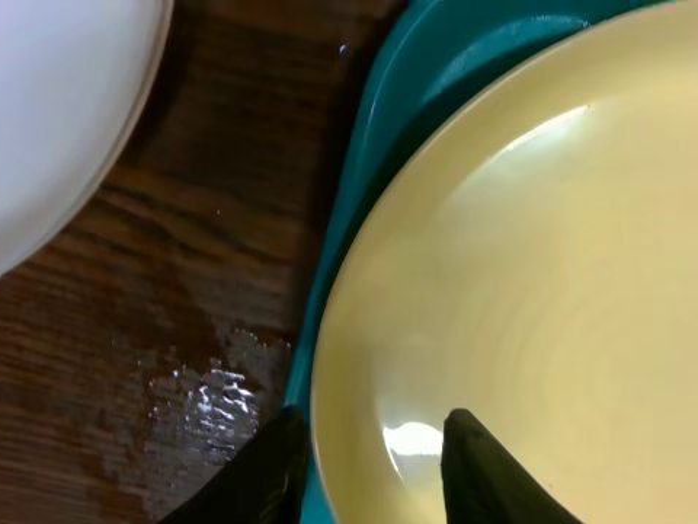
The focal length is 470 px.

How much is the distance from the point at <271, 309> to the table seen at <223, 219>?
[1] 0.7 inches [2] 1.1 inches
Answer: [2] 1.1 inches
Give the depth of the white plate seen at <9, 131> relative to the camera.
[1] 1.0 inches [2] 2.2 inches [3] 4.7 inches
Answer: [3] 4.7 inches
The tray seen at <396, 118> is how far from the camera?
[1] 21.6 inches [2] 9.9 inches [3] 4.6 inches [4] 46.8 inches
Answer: [3] 4.6 inches
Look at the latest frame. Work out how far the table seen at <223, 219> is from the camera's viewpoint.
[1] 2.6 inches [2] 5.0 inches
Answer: [2] 5.0 inches
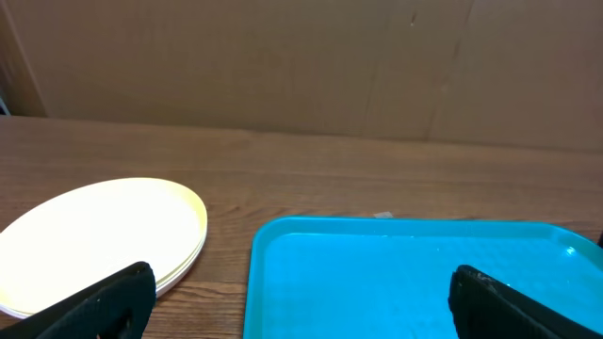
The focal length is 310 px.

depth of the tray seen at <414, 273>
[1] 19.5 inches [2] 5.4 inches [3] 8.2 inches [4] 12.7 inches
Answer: [4] 12.7 inches
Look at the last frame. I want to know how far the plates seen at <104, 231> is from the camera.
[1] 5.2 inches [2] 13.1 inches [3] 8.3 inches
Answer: [2] 13.1 inches
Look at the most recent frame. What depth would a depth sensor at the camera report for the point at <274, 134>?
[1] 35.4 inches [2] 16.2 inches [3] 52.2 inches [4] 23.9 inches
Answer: [4] 23.9 inches
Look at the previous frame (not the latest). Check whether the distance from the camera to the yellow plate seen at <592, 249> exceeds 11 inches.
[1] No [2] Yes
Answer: [1] No
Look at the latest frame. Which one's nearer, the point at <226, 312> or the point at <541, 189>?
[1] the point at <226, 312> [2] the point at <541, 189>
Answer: [1] the point at <226, 312>
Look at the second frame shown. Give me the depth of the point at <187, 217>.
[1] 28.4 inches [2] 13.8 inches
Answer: [2] 13.8 inches
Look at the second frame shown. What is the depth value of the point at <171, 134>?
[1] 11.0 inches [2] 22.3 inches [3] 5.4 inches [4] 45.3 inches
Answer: [2] 22.3 inches
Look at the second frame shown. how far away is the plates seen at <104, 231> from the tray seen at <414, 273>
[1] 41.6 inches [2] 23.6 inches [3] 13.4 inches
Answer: [3] 13.4 inches
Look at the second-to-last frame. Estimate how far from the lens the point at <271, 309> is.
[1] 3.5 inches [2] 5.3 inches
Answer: [2] 5.3 inches
